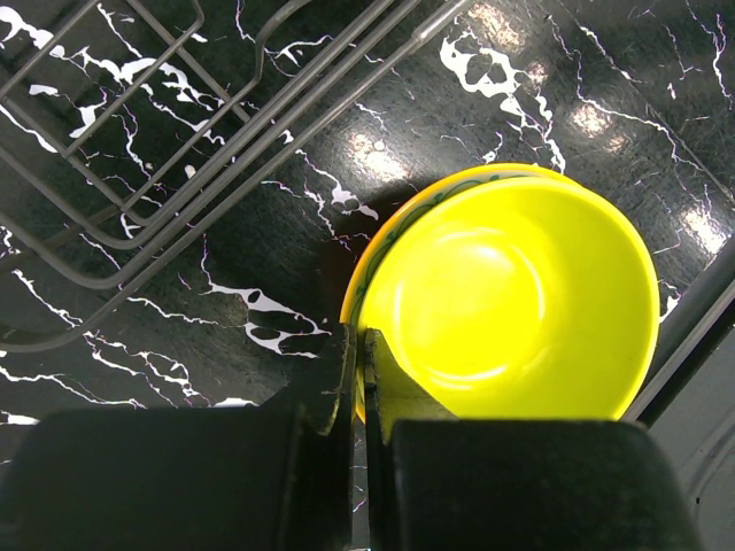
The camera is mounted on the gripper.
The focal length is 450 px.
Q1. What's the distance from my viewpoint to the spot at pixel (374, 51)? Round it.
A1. 21 cm

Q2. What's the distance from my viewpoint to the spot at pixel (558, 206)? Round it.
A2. 17 cm

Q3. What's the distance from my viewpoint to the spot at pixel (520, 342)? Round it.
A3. 21 cm

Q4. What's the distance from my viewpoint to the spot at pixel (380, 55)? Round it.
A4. 21 cm

